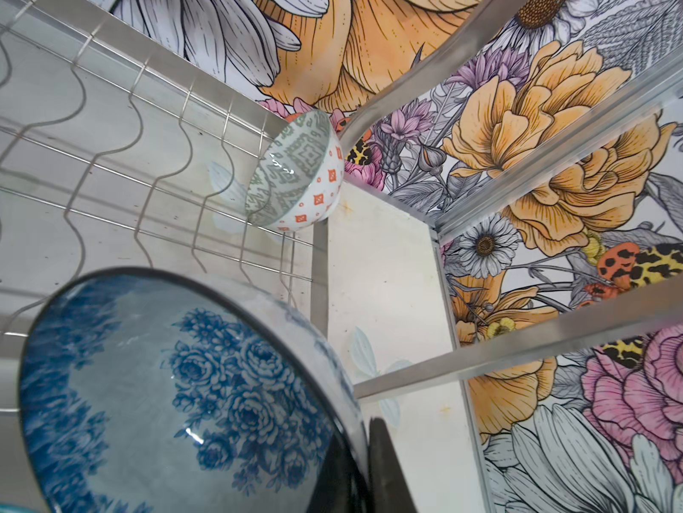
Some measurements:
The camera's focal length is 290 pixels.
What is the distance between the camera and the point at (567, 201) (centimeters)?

approximately 44.5 cm

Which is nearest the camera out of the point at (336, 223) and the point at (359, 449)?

the point at (359, 449)

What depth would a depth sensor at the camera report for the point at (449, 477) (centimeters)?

approximately 33.6 cm

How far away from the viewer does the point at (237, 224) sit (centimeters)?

approximately 32.1 cm

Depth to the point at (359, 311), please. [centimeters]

approximately 36.9 cm

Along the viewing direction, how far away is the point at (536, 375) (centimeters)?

approximately 41.6 cm

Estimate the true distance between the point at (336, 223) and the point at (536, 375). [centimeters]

approximately 37.6 cm

